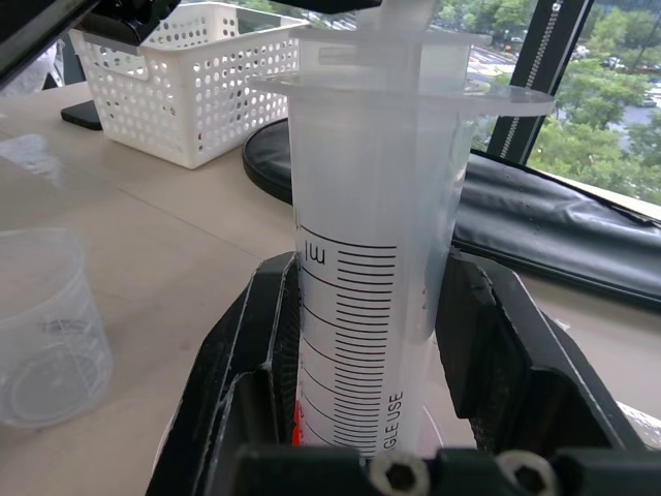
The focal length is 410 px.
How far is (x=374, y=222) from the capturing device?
3.12 inches

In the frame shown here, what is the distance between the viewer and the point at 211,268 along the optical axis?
33.0 cm

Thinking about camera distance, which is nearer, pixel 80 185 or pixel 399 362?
pixel 399 362

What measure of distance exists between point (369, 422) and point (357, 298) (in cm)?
3.7

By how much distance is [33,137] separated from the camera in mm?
490

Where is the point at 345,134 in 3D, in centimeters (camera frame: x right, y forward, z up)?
(0.4, 7.5, 2.1)

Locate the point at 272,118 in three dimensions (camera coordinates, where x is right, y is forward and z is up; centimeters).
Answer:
(-6.6, 52.9, 17.2)

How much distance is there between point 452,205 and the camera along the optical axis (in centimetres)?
8.5

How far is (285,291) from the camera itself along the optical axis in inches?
3.19

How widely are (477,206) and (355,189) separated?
33.7cm

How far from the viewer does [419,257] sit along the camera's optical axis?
0.274 ft

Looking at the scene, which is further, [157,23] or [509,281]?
[157,23]

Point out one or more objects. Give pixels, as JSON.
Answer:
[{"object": "wide flange", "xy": [414, 88]}]

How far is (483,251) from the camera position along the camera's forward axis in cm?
34.2

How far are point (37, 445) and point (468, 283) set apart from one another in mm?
246

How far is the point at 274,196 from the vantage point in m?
0.415

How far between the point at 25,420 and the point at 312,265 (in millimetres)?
230

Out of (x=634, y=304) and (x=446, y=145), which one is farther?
(x=634, y=304)
